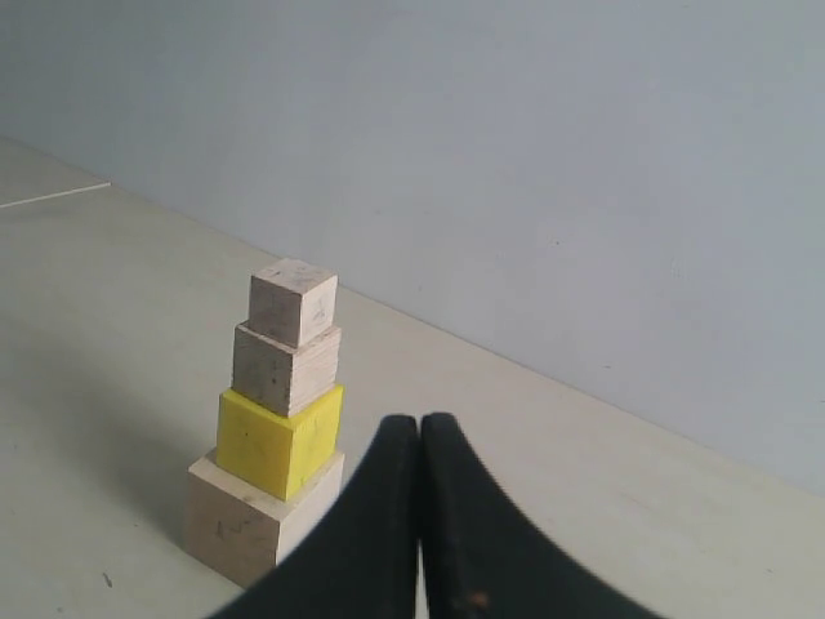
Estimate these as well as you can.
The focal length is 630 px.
Pulling the yellow cube near 273,450 to centre it in the picture: is the leading edge its right or left side? Format: JSON
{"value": "right"}
Taking the top-left corner as the origin, which would have the minimum y pixel coordinate, the small wooden cube near 293,290 or the yellow cube near 273,450? Format: JSON
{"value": "the small wooden cube"}
